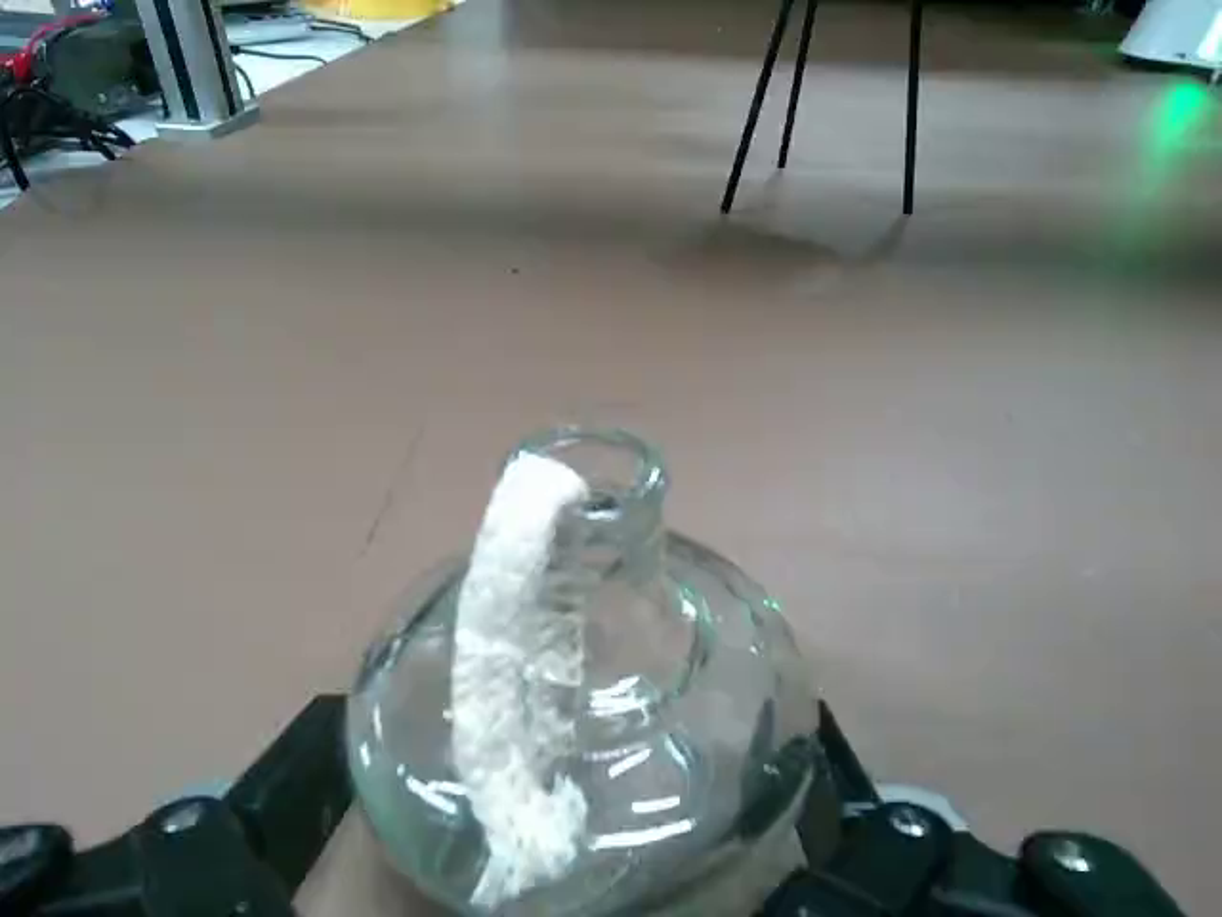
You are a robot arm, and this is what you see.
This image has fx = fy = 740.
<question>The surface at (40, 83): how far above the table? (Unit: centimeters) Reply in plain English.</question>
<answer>It's 4.3 centimetres up.</answer>
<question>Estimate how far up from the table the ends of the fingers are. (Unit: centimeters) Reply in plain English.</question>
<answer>The drop is 1.6 centimetres.</answer>
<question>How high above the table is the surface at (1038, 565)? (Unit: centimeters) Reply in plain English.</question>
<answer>It's 0.0 centimetres up.</answer>
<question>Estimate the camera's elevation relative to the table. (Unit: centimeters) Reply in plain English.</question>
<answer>The camera is at 15.3 centimetres.</answer>
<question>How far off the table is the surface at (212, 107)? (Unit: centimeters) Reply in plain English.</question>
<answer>It's 1.9 centimetres up.</answer>
